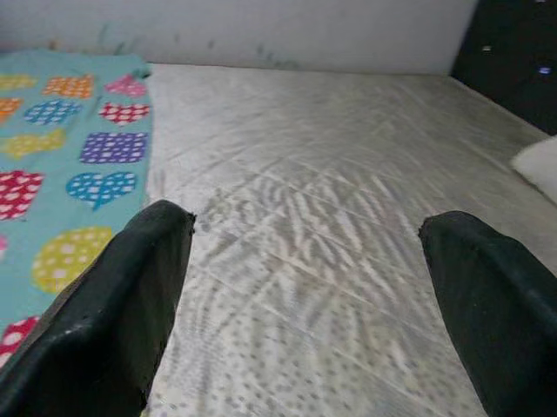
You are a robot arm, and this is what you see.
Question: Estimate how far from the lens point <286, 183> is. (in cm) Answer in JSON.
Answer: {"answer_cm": 76.4}

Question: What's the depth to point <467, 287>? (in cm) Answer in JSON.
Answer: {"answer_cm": 8.1}

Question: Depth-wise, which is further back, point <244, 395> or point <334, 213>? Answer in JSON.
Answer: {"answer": "point <334, 213>"}

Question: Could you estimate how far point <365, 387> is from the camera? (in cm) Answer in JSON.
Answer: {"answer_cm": 43.7}

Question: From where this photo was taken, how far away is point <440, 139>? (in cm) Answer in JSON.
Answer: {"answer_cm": 104.3}

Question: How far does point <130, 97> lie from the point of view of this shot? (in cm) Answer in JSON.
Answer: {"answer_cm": 100.4}

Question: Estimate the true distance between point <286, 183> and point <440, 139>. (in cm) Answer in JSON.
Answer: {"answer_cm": 55.8}

